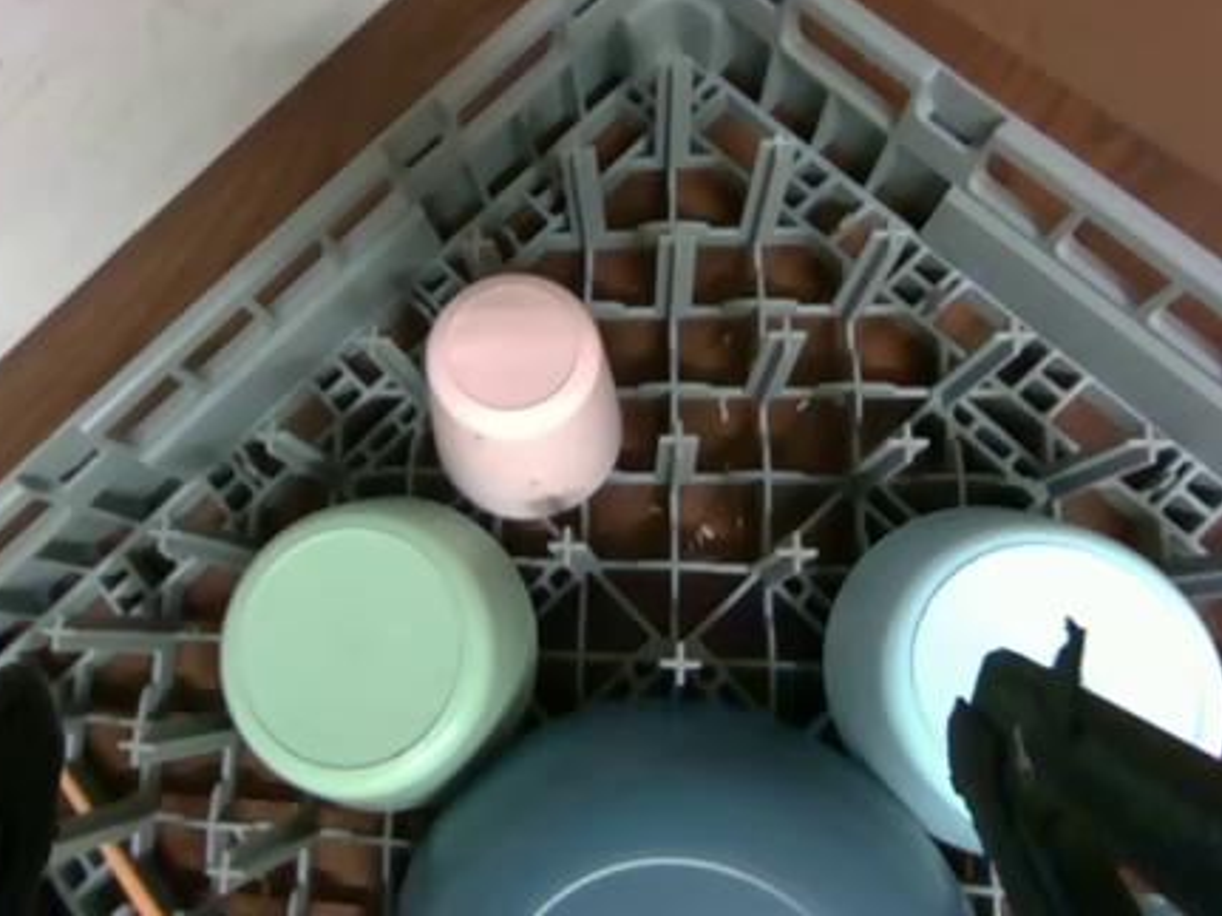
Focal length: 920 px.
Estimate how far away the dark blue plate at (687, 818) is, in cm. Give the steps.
Physical size ~ 14.6 cm
Edges: (449, 808), (903, 808)
Size in pixels = 903 - 449 = 454 px
Depth = focal length * physical size / size in pixels = 920 * 14.6 / 454 = 29.6 cm
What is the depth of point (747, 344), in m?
0.407
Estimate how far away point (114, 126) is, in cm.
43.5
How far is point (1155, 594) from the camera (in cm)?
28.4
